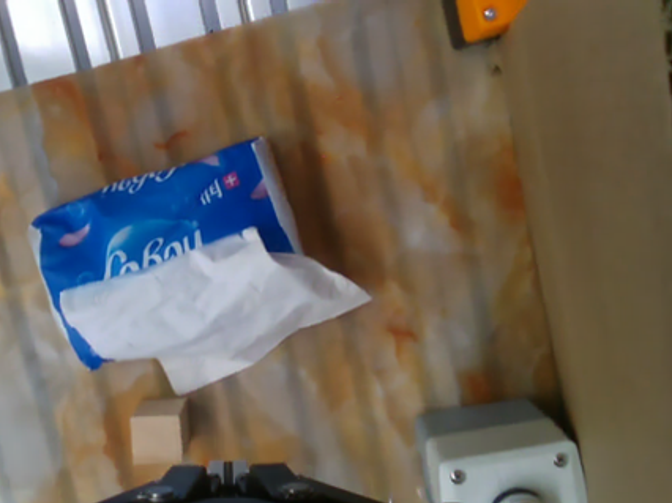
Q: Of the left or right border of the picture, which does the blue tissue pack sit away from?
A: right
Q: Sweeping your gaze up the frame from its lower edge, which would you notice first, the small wooden block @ x=158, y=418 or the blue tissue pack?
A: the small wooden block
Q: If the items were numbered upward starting from the bottom of the picture, which of the small wooden block @ x=158, y=418 or the blue tissue pack gets the larger number?
A: the blue tissue pack
Q: In a list sorted by decreasing x-coordinate, would an object exactly at the image centre come after or before the blue tissue pack?
A: before
